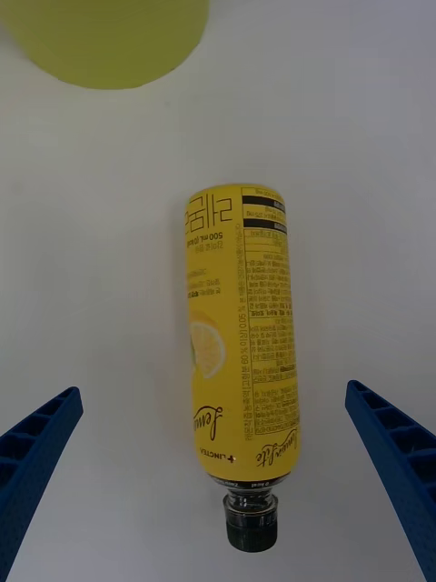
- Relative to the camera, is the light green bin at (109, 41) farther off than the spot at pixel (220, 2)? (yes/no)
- No.
